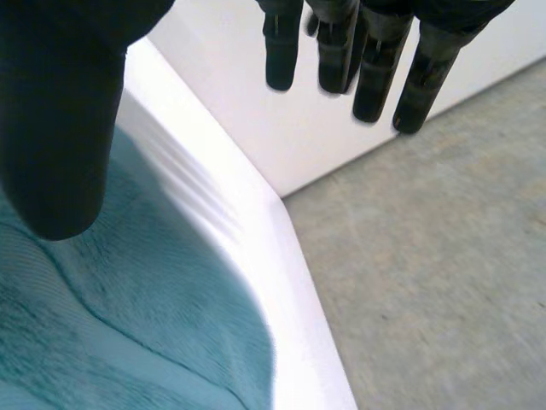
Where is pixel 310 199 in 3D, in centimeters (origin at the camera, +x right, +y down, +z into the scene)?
(9.8, -0.7, 80.8)

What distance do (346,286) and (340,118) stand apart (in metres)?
0.34

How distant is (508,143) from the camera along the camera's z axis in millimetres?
648

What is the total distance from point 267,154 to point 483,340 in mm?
502

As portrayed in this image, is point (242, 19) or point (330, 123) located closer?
point (242, 19)

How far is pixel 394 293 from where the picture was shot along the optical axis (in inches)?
23.70

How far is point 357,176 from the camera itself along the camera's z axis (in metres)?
0.78

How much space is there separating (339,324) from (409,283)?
0.481 feet

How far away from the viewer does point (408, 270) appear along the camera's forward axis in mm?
612

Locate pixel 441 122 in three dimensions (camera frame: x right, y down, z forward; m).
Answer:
(0.384, -0.178, 0.748)

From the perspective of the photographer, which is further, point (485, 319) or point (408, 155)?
point (408, 155)

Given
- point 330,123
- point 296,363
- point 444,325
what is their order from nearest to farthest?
point 296,363, point 444,325, point 330,123

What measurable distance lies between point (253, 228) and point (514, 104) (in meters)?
0.60

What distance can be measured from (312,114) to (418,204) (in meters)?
0.28

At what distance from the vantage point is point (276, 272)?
52.8 centimetres

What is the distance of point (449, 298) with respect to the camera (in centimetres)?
55.6

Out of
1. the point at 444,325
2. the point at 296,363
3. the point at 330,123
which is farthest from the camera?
the point at 330,123

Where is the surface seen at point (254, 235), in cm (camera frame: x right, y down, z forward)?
(-2.4, 5.1, 52.2)

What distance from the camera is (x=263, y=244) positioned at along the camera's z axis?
0.54 metres

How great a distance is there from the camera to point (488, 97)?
2.373 feet

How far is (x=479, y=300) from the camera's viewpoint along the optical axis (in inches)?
21.03

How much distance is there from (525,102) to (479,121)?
8.9 centimetres
